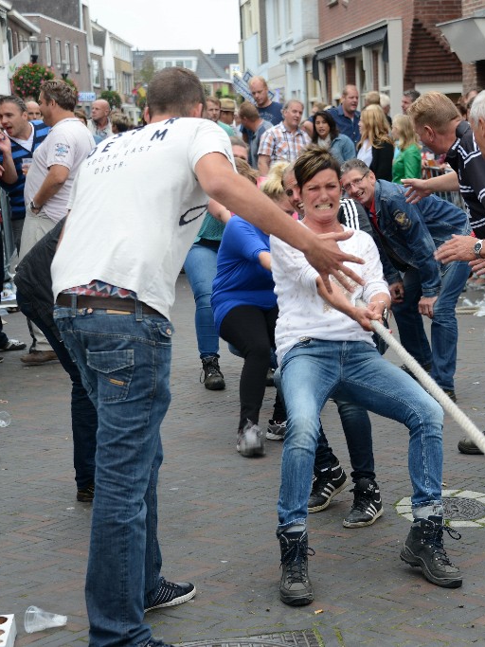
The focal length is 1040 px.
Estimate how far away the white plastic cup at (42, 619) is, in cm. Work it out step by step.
Endpoints: (23, 626), (67, 616)
Actual span ≈ 16.9 cm
Span in the image = √((67 - 23)² + (626 - 616)²) = 45 px
Distance = focal length · actual span / span in the image = 1040 · 16.9 / 45 = 390.6 cm
